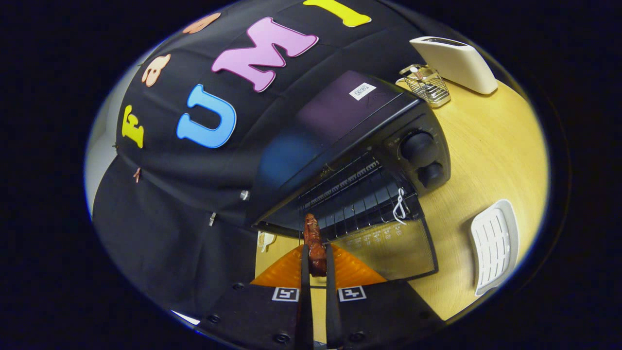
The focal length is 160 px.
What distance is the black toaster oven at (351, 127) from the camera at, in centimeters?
14.5 centimeters

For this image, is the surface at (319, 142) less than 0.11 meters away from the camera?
No

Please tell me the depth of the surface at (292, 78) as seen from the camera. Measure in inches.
18.1 inches

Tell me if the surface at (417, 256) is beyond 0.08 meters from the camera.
Yes

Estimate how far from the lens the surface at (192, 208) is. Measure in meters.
0.820 meters

